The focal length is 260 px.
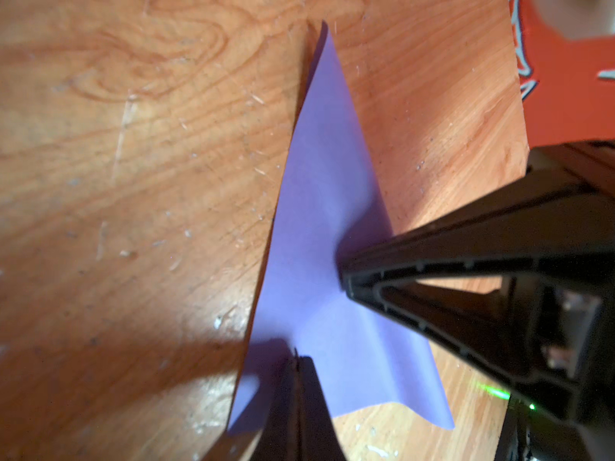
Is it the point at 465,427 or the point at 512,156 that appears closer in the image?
the point at 465,427

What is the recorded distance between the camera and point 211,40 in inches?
3.01

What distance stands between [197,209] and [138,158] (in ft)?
0.062

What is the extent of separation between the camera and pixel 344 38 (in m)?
0.116

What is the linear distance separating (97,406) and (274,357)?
0.164ft

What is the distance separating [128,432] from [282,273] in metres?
0.057

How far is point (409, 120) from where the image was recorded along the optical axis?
154 mm

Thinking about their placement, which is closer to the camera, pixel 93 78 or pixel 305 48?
pixel 93 78

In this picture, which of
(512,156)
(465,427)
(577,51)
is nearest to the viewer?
(465,427)

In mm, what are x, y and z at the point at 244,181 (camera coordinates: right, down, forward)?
(-21, -15, 84)

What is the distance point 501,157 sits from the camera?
0.275 m

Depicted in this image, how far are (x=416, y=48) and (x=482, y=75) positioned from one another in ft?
0.403

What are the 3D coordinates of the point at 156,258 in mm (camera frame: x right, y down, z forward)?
(-41, 7, 67)

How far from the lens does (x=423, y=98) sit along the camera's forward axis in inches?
6.47

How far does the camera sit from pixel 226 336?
80 mm

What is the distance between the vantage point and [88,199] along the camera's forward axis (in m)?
0.058

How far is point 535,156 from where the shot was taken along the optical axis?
0.371 feet

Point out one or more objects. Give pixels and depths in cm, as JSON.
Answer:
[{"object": "paper", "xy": [319, 191], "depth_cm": 10.6}]
